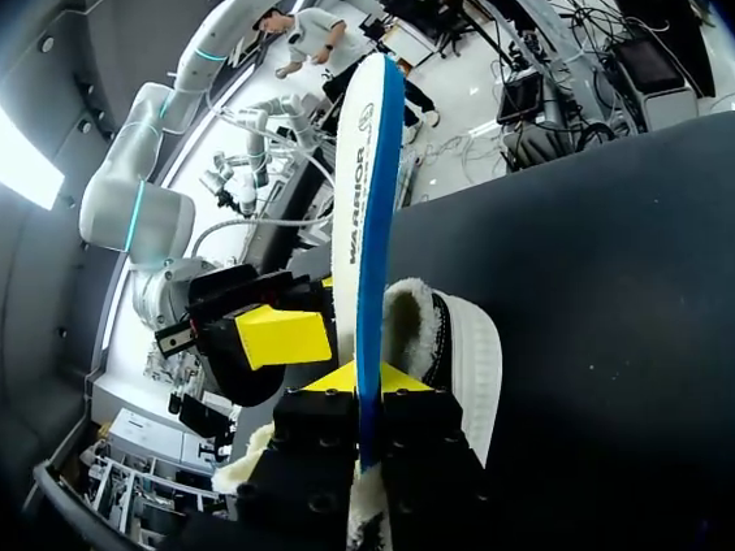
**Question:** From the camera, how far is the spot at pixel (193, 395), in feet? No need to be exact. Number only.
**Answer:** 10

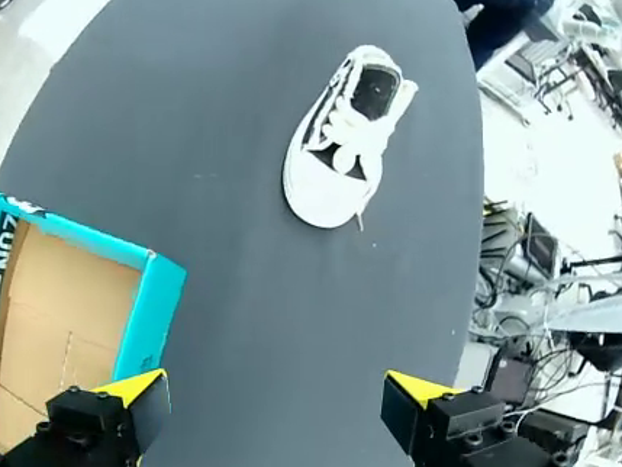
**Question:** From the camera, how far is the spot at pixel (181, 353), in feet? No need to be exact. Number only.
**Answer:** 1

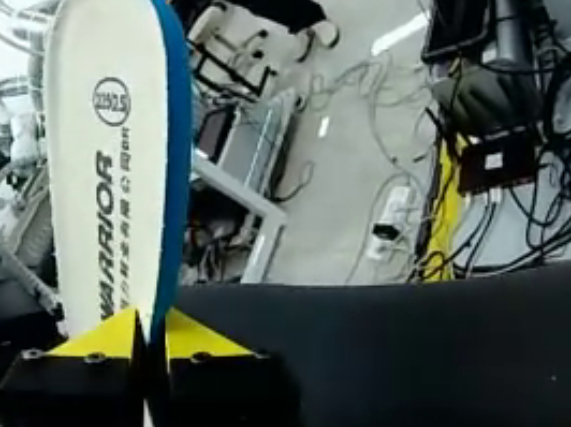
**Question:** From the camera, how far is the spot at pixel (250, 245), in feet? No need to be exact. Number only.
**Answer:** 6

